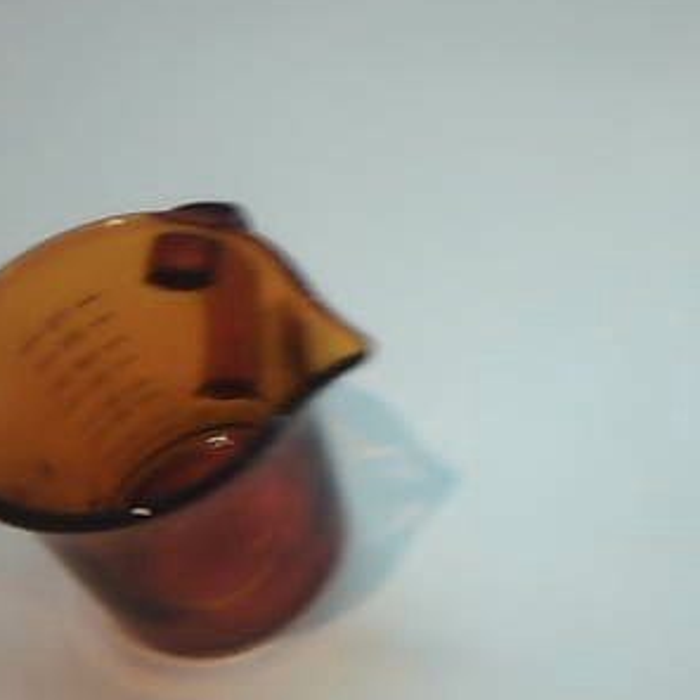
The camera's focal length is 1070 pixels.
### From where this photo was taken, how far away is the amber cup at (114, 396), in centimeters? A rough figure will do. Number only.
20

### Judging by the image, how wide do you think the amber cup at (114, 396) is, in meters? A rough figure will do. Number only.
0.05

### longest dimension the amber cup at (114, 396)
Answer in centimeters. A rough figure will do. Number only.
8

